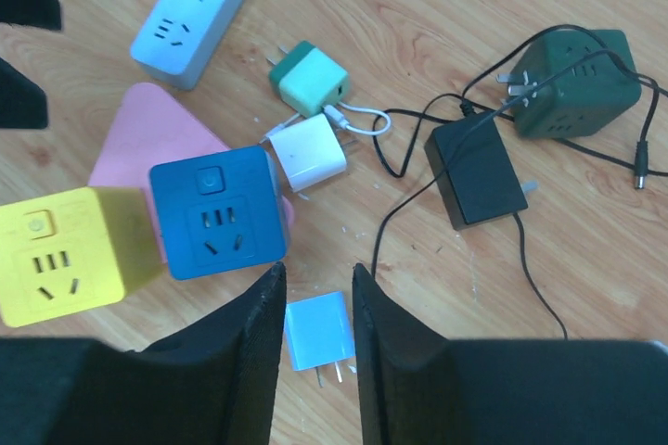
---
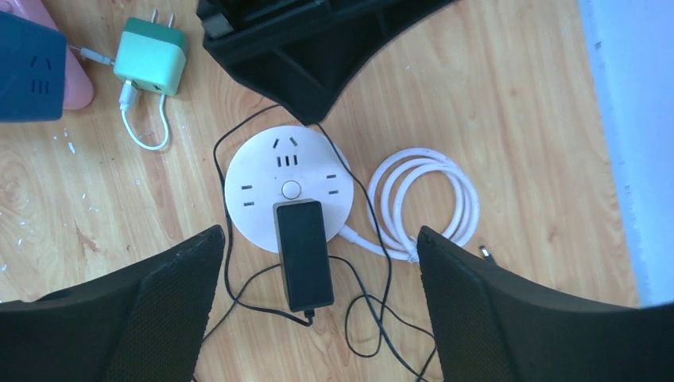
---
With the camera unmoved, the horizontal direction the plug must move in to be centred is right.
